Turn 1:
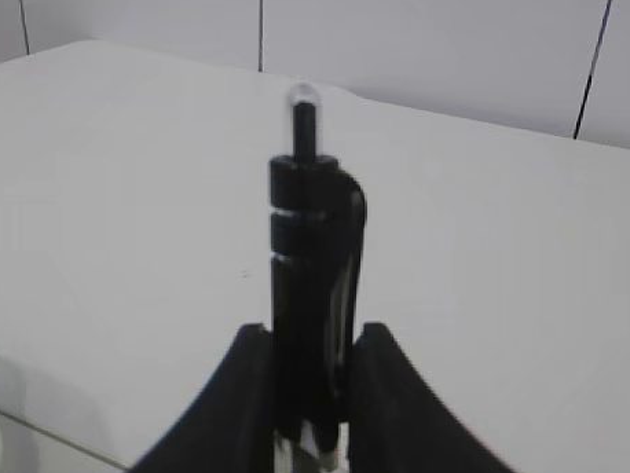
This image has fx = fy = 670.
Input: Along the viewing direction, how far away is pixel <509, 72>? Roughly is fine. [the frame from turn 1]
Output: Somewhere near 30 inches.
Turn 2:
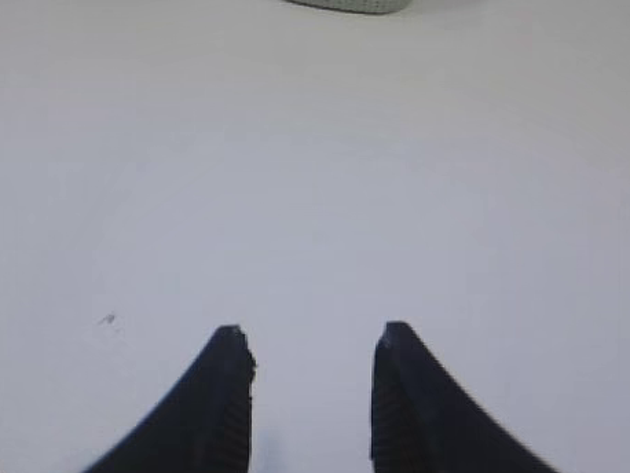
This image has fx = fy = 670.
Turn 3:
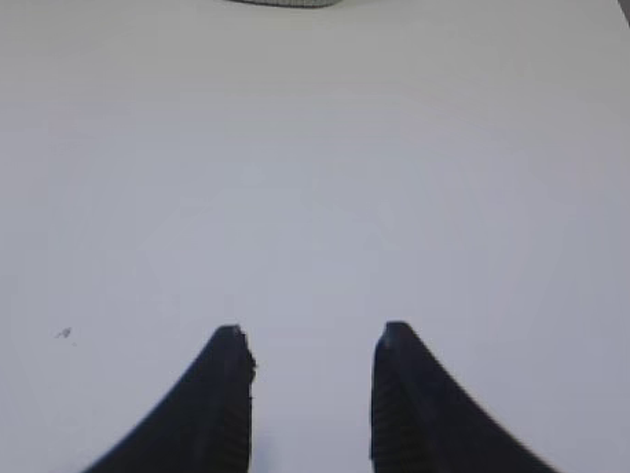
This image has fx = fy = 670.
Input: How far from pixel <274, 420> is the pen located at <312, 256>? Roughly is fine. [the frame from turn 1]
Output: They're about 1 inch apart.
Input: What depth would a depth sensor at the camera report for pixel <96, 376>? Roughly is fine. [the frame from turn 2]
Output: 14 inches from the camera.
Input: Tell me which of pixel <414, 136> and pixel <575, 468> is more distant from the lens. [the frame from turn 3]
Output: Pixel <414, 136>, it's more distant.
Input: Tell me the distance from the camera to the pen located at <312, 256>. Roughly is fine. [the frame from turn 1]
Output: About 4 inches.
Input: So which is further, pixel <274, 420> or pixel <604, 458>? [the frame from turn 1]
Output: Pixel <604, 458> lies farther out.
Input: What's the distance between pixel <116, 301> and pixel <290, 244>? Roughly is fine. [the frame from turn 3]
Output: Roughly 4 inches in a straight line.
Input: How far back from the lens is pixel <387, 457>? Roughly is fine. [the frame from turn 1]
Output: Close to 3 inches.
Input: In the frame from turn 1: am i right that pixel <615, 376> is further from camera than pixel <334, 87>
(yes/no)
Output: no
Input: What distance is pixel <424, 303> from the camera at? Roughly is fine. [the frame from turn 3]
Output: Estimated at 15 inches.
